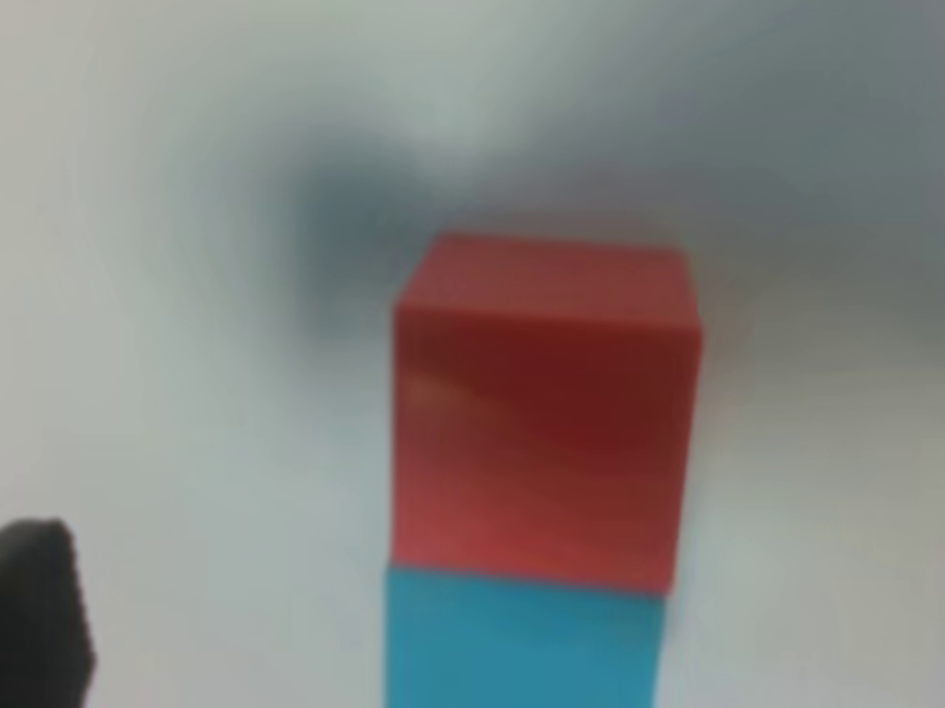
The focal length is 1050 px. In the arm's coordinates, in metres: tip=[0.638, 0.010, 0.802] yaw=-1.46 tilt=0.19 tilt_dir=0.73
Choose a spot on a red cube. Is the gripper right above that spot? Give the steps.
Red cube: pixel (547, 393)
Going straight down, the gripper lands at: (526, 456)
Error right in the picture ≈ 0.003 m
Error up in the picture ≈ 0.010 m
Picture right, in the arm's axes = (cos(yaw), sin(yaw)) = (cos(-1.46), sin(-1.46)) = (0.111, -0.994)
Picture up, in the arm's axes = (-sin(yaw), cos(yaw)) = (0.994, 0.111)
Move = error right * picture right + error up * picture up = 0.003 * (0.111, -0.994) + 0.010 * (0.994, 0.111) = (0.010, -0.002) m
Target = tip + move = (0.638, 0.010) + (0.010, -0.002) = (0.648, 0.008) m
Distance to move = sqrt(0.010^2 + (-0.002)^2) = 0.010 m
Lined up (within 0.02 m)? 0.010 < 0.02, so yes
